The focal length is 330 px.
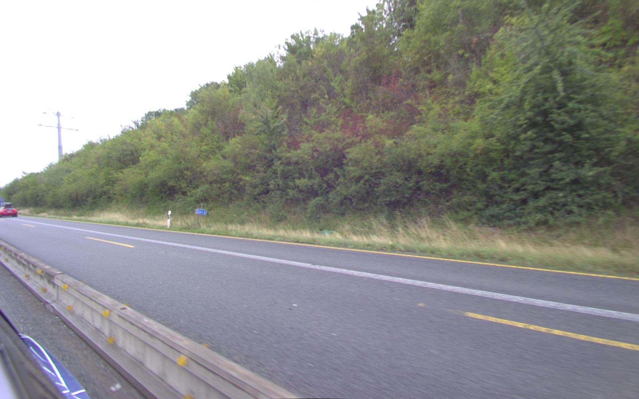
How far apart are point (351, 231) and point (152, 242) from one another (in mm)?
7984

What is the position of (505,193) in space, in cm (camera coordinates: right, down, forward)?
(618, -17, 1075)

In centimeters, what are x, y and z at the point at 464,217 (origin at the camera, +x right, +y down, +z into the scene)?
(519, 63, 1147)

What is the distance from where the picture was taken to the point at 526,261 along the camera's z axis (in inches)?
299

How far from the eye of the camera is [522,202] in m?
10.4

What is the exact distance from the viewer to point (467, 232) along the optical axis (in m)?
10.7

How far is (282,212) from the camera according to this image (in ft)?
56.2

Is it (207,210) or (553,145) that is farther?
(207,210)

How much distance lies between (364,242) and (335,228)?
11.9ft

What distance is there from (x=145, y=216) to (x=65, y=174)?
142 feet

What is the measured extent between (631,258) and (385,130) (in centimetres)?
1003

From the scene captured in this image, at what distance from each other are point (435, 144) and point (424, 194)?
188 cm

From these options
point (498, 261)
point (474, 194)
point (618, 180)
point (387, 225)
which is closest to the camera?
point (498, 261)

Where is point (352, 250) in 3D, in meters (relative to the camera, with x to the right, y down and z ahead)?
(1.13, 1.52, 9.91)

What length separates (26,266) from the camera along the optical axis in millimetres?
5893

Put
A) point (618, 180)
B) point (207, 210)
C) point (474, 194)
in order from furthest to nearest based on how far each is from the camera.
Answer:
point (207, 210), point (474, 194), point (618, 180)

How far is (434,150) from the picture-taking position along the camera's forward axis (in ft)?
40.4

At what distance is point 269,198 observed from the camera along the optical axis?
60.0 ft

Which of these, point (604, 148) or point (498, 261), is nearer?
point (498, 261)

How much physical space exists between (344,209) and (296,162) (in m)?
4.03

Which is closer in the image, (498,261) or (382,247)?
(498,261)

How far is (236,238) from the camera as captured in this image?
1452 cm

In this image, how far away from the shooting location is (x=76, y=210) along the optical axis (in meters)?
42.7
